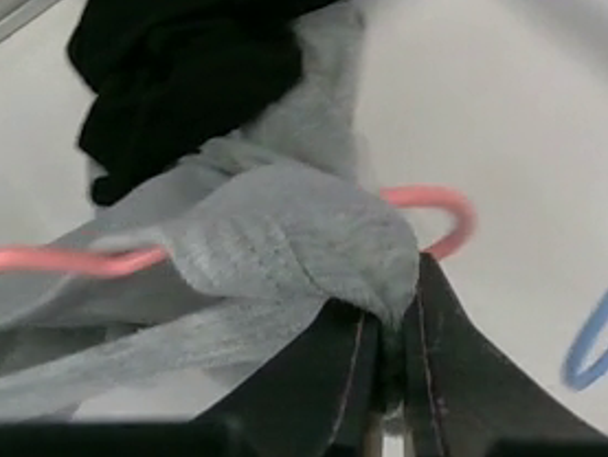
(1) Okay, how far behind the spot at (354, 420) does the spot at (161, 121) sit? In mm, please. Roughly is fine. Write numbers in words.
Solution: Four hundred sixty millimetres
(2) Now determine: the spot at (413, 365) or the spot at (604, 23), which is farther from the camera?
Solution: The spot at (604, 23)
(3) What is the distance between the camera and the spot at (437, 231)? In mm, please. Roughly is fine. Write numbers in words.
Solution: Five hundred thirty-eight millimetres
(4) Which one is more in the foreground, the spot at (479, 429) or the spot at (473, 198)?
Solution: The spot at (479, 429)
